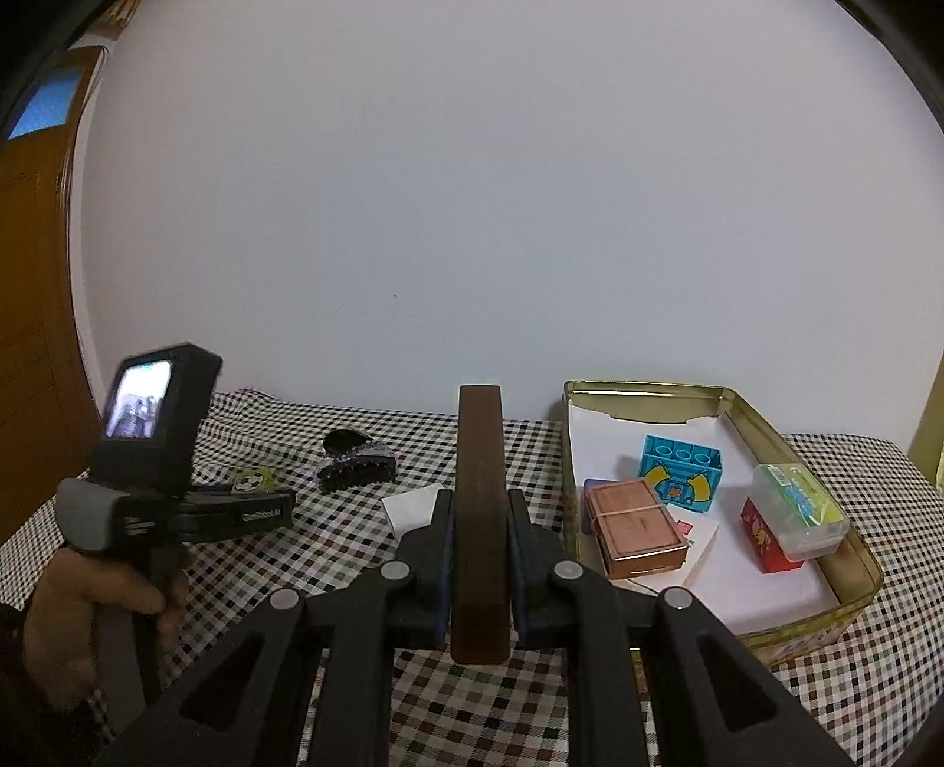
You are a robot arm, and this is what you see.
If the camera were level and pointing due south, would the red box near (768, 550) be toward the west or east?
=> west
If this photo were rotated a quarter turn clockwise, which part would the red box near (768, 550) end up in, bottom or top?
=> bottom
